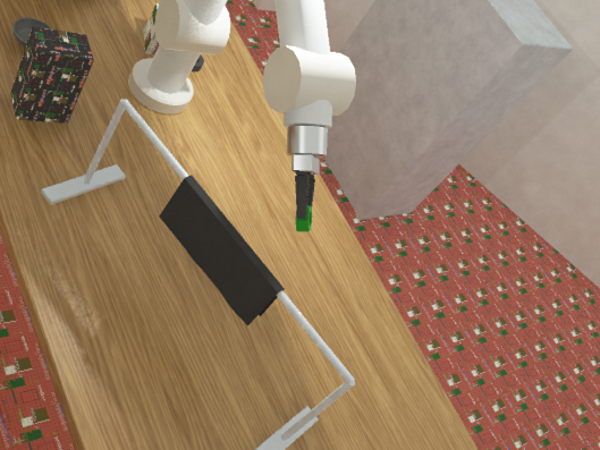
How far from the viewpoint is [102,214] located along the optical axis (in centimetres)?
128.2

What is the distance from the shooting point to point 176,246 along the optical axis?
1322 mm

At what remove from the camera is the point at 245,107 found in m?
1.662

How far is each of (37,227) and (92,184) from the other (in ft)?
0.445

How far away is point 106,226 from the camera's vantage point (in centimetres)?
127.1

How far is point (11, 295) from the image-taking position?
2128 mm

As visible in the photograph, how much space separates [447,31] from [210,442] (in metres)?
1.983

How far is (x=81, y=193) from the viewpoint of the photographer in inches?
50.37

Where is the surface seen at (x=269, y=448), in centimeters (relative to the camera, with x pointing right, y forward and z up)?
(-4.8, 115.9, -35.2)

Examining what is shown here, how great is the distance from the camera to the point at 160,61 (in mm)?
1455

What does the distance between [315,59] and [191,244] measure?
1.134ft

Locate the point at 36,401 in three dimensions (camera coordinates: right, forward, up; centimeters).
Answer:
(-70.9, 198.2, -47.7)

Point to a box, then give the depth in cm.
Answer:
[51, 75], 125.3 cm

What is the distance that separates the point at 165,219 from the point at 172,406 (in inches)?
11.48

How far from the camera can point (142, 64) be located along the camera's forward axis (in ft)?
4.980
